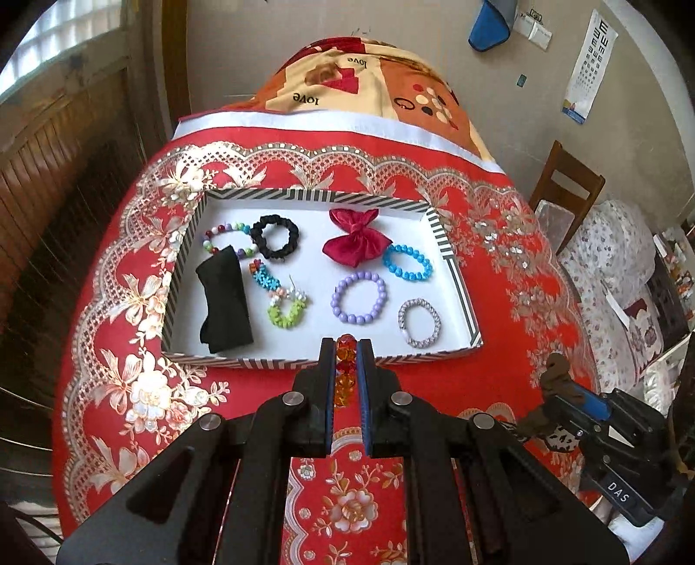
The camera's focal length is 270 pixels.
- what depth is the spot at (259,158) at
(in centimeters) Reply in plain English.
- The depth of the spot at (259,158) is 38.5 centimeters.
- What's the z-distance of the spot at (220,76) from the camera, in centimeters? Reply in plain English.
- The spot at (220,76) is at a depth of 53.6 centimeters.
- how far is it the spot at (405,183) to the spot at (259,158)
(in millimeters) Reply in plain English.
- The distance separating the spot at (405,183) and the spot at (259,158) is roughly 253 millimeters.
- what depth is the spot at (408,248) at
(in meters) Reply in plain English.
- Seen from the camera, the spot at (408,248) lies at a depth of 0.356 meters.
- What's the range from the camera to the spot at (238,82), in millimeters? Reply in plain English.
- The spot at (238,82) has a depth from the camera of 569 millimeters.
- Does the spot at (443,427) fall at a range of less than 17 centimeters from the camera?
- yes
